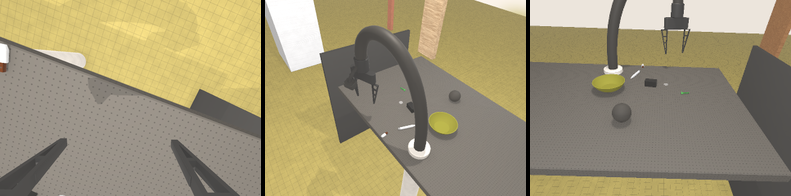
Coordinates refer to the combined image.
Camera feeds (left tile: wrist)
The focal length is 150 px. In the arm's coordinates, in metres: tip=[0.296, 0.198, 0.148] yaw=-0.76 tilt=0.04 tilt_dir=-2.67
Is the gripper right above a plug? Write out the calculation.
Plug: at (3, 57)
Spot straight below the gripper: (124, 109)
Offset right in the image ≈ -0.144 m
Offset up in the image ≈ 0.066 m
Image right, in the arm's axes = (cos(yaw), sin(yaw)) = (cos(-0.76), sin(-0.76)) = (0.725, -0.689)
Image up, in the arm's axes = (-sin(yaw), cos(yaw)) = (0.689, 0.725)
Move = offset right × image right + offset up × image up = -0.144 × (0.725, -0.689) + 0.066 × (0.689, 0.725) = (-0.059, 0.147) m
Target = tip + move = (0.296, 0.198) + (-0.059, 0.147) = (0.237, 0.345) m
Distance to move = √((-0.059)² + 0.147²) = 0.158 m
Lined up (within 0.02 m)? 0.158 ≥ 0.02, so no
